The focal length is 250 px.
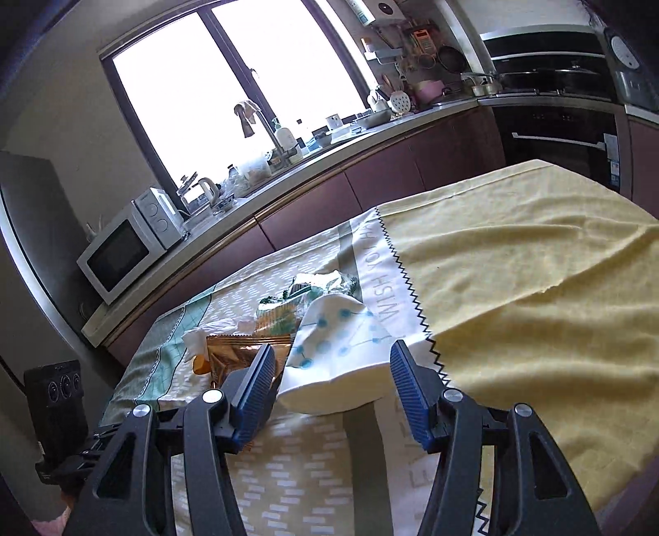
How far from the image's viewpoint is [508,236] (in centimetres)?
21.9

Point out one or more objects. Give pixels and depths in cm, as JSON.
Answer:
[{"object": "flattened paper cup", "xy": [333, 354], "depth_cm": 16.7}, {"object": "kitchen counter", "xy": [296, 170], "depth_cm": 78.2}, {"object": "microwave", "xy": [127, 243], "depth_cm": 71.3}]

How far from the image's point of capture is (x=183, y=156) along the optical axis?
3.556ft

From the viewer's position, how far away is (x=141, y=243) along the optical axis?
2.419ft

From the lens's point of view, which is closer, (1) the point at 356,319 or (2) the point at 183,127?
(1) the point at 356,319

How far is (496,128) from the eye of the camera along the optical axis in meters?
0.98

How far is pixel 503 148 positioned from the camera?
104.1cm

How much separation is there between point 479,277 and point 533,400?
12.9 centimetres

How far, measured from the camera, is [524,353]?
13.1cm

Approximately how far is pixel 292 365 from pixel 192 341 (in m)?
0.16

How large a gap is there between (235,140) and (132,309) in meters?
1.05

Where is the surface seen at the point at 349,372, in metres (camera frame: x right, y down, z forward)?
(0.010, 0.051, 0.143)

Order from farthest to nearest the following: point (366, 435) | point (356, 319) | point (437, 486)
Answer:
point (356, 319) → point (366, 435) → point (437, 486)

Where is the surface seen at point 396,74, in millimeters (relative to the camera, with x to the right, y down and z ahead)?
(443, -1432, 1221)

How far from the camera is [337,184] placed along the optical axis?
0.82 metres

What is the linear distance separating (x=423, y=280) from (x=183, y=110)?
1527mm

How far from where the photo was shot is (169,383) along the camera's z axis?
29.8 cm

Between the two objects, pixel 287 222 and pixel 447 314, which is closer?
pixel 447 314
